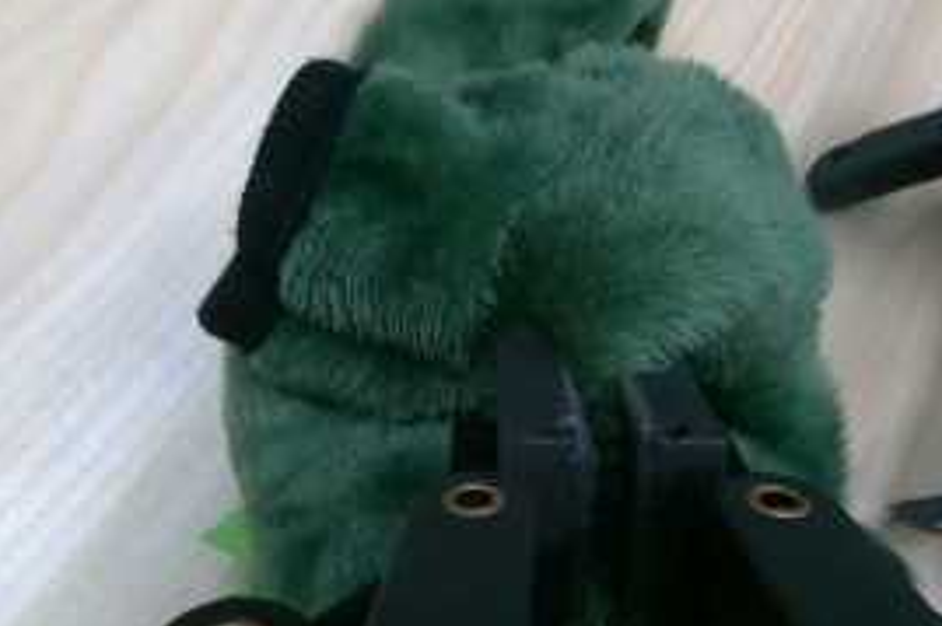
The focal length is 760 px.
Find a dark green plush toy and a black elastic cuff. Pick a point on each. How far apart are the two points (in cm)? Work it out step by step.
Dark green plush toy: at (520, 173), depth ≈ 10.8 cm
Black elastic cuff: at (239, 313), depth ≈ 11.3 cm
Difference across the image ≈ 4.6 cm
Depth difference = 11.3 - 10.8 = 0.5 cm
Distance = √(difference across the image² + depth difference²) = √(4.6² + 0.5²) = 4.6 cm
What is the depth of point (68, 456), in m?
0.16
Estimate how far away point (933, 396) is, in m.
0.22
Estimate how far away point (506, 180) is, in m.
0.11
